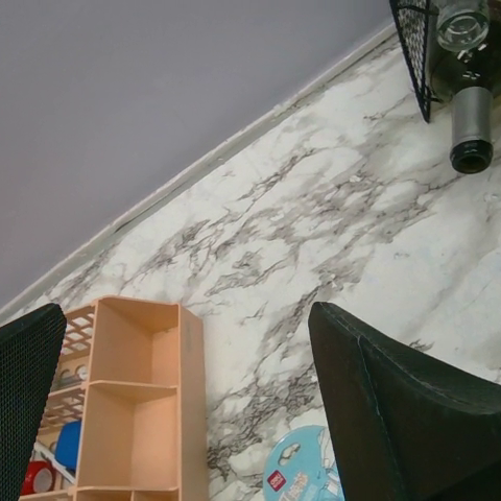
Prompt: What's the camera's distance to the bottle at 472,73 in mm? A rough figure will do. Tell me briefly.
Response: The bottle at 472,73 sits about 367 mm away.

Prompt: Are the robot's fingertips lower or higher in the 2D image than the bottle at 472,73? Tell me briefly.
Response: The robot's fingertips are lower in the 2D image.

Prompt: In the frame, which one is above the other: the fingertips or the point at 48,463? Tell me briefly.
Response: In the frame, the fingertips are above the point at 48,463.

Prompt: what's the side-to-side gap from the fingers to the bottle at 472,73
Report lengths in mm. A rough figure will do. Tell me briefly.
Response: Best guess: 226 mm to the right.

